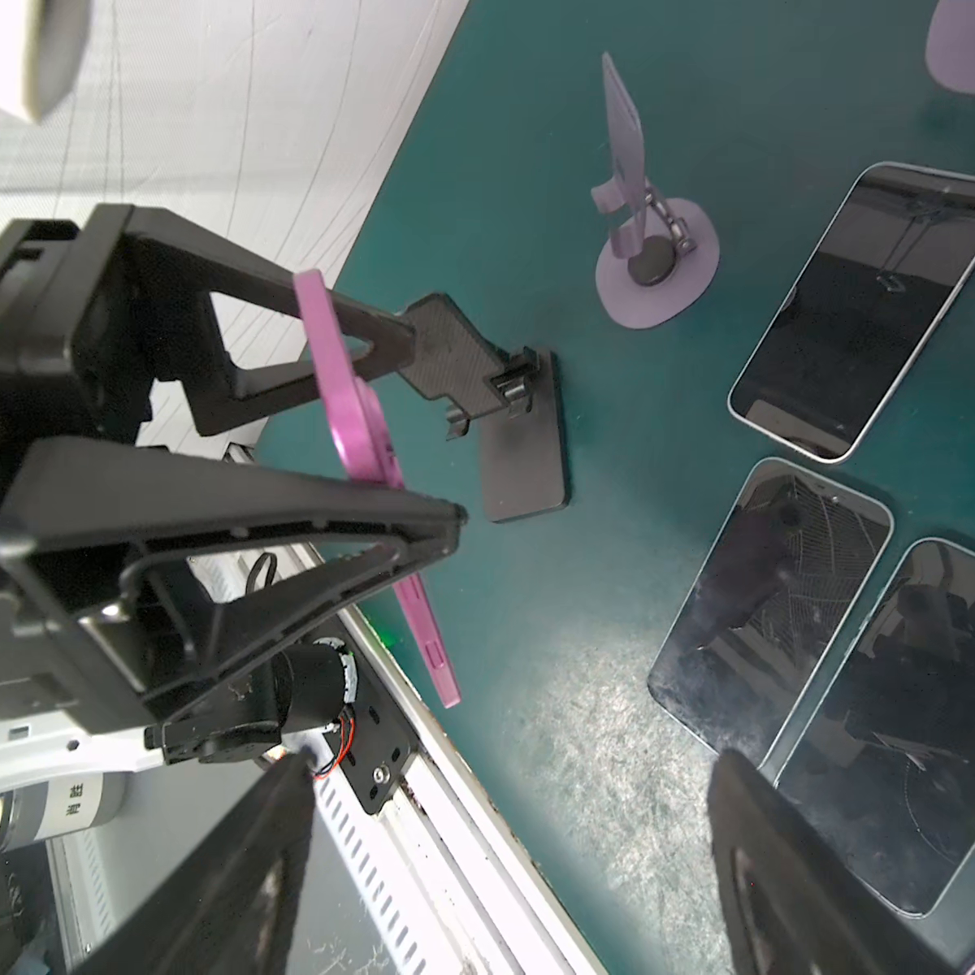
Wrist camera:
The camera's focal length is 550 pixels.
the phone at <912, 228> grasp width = 7 centimetres
